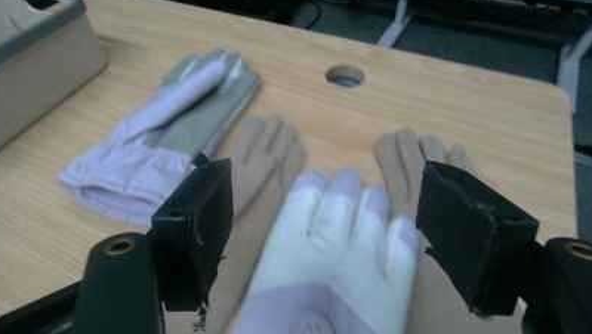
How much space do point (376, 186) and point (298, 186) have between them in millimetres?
67

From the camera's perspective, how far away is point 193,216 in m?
0.071

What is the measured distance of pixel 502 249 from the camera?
67 millimetres

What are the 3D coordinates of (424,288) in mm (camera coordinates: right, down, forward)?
(95, 91, 238)

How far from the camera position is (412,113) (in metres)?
0.362

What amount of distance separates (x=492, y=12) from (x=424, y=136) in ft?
5.883

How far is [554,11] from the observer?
5.475 feet

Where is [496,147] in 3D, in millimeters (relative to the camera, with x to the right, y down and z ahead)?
(203, -20, 325)

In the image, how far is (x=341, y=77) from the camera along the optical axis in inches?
16.07

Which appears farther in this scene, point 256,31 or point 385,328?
point 256,31

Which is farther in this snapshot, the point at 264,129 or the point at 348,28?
the point at 348,28

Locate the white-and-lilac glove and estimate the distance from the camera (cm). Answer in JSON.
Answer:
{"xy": [333, 243], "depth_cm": 22.3}

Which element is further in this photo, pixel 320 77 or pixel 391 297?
pixel 320 77

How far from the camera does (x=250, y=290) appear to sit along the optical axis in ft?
0.714

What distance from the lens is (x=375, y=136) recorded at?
340mm

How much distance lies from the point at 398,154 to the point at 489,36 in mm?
1611

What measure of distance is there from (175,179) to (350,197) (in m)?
0.149

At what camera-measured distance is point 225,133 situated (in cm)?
34.6
